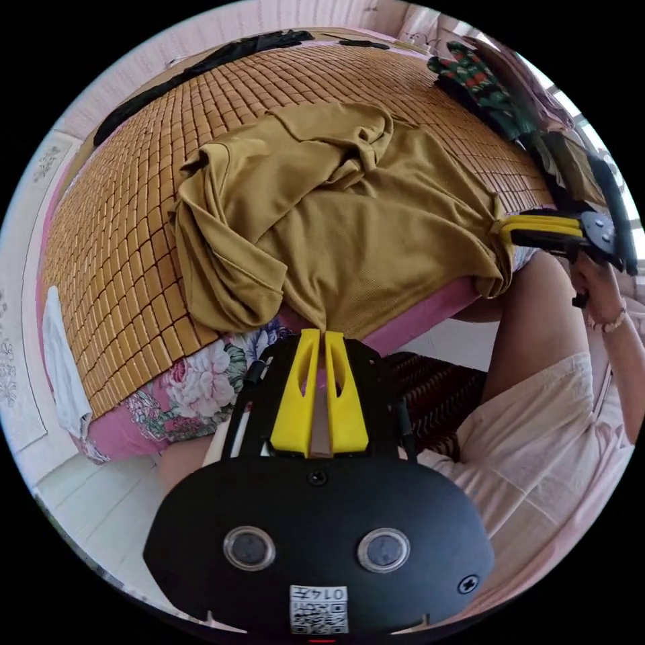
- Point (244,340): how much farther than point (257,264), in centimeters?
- About 4.4 centimeters
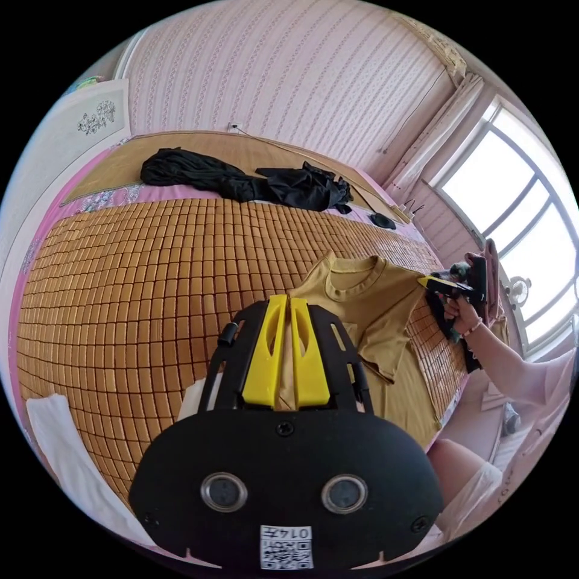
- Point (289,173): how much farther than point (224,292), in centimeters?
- About 32.2 centimeters
